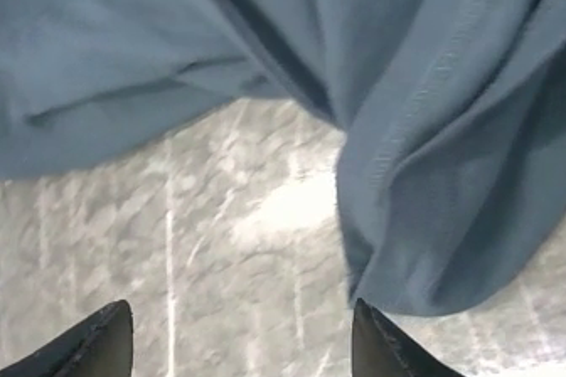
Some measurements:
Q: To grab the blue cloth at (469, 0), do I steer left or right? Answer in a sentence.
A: To grasp the blue cloth at (469, 0), the jaws have to slide right.
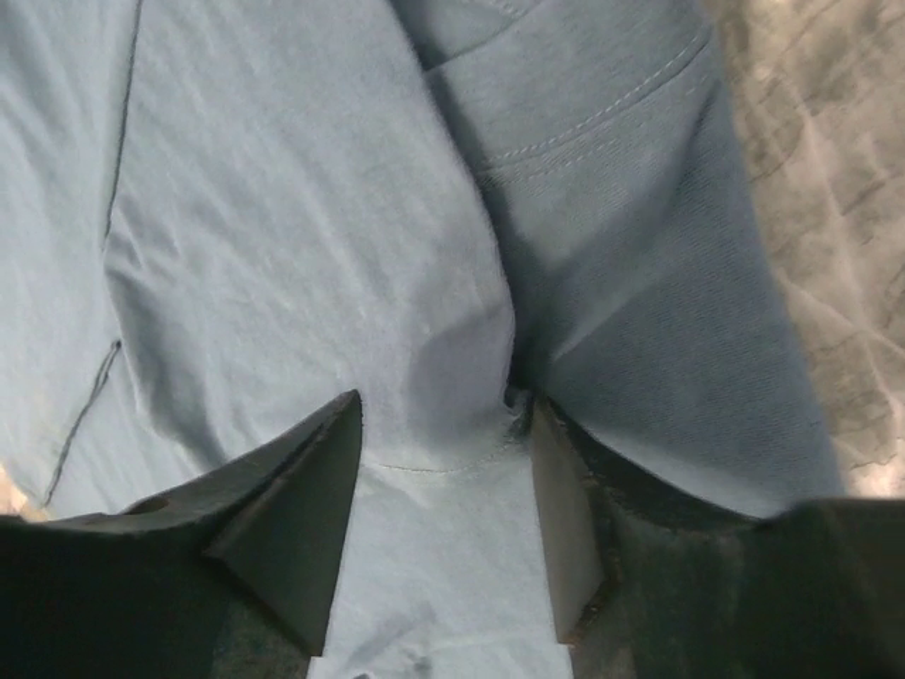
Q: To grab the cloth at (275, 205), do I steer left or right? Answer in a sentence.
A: To grasp the cloth at (275, 205), the jaws have to slide left.
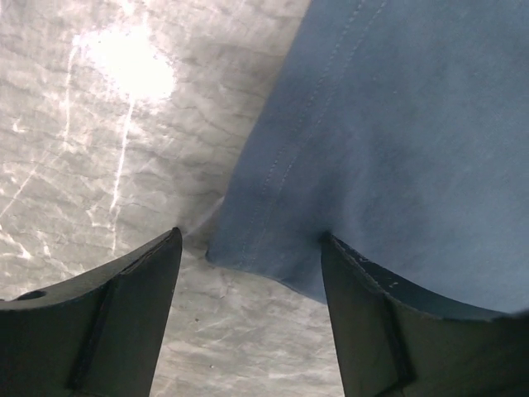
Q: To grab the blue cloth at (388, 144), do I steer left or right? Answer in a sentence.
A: To grasp the blue cloth at (388, 144), the jaws have to slide right.
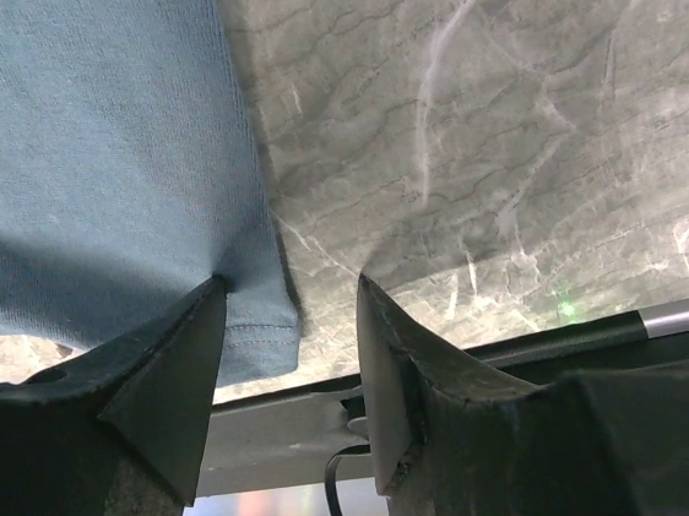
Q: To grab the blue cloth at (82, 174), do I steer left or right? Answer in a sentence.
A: To grasp the blue cloth at (82, 174), the jaws have to slide left.
